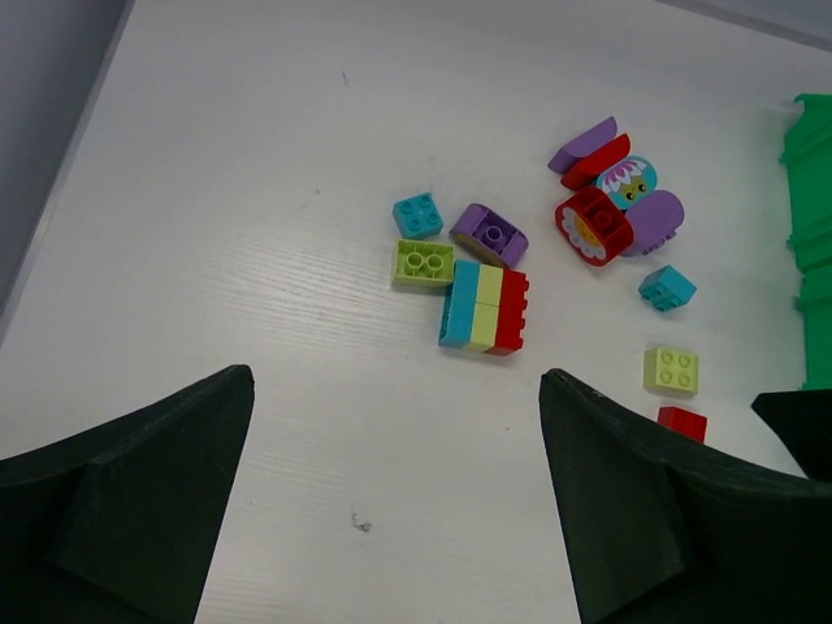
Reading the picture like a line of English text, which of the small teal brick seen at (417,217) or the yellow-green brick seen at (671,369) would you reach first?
the small teal brick

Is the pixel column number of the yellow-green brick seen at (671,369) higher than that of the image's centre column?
yes

